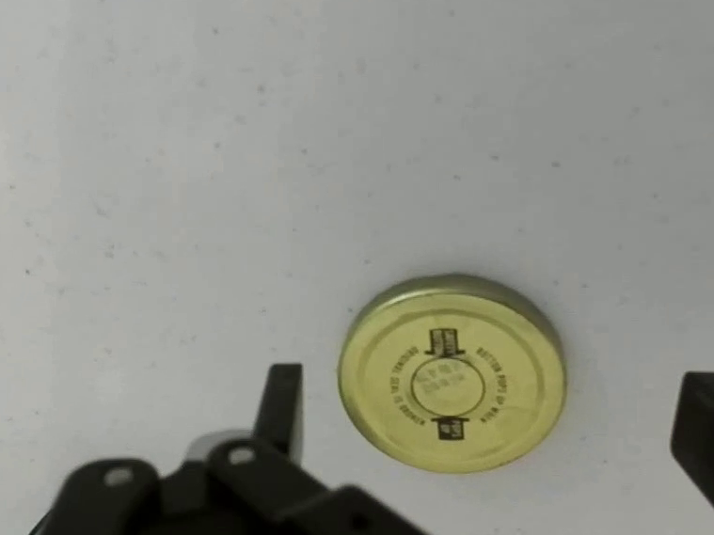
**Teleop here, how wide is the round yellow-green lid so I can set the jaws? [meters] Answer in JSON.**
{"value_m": 0.065}

